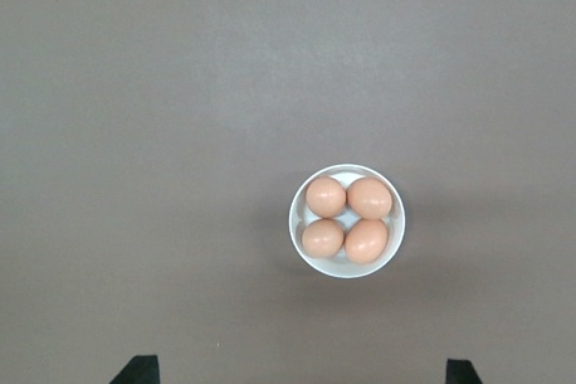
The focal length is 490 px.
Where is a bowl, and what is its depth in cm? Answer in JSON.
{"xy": [337, 266], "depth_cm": 51.8}
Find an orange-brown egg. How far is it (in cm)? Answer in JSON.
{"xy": [326, 197], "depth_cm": 49.5}
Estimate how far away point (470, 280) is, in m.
0.560
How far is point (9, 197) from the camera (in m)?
0.547
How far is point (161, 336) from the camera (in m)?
0.569
